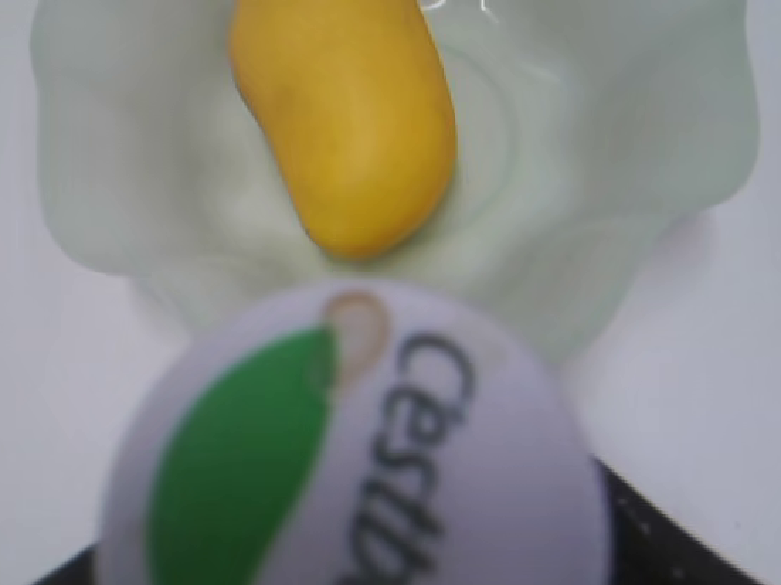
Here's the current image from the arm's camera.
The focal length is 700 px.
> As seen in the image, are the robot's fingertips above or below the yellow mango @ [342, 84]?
The robot's fingertips appear below the yellow mango @ [342, 84] in the image.
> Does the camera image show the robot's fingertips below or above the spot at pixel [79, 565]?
The robot's fingertips appear above the spot at pixel [79, 565] in the camera image.
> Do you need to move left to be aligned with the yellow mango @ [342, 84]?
Yes
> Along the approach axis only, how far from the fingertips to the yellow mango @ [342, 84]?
97 millimeters in the pointing direction.
